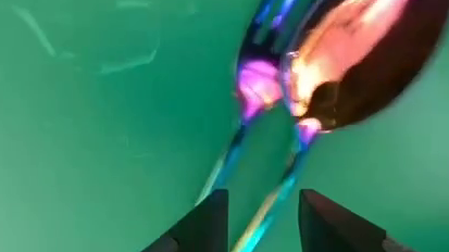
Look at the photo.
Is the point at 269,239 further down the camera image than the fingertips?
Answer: Yes
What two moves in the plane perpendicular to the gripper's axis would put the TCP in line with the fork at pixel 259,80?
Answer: 1 mm left, 32 mm up
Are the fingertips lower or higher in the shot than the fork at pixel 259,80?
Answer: Lower
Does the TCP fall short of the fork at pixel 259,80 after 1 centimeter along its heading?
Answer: Yes
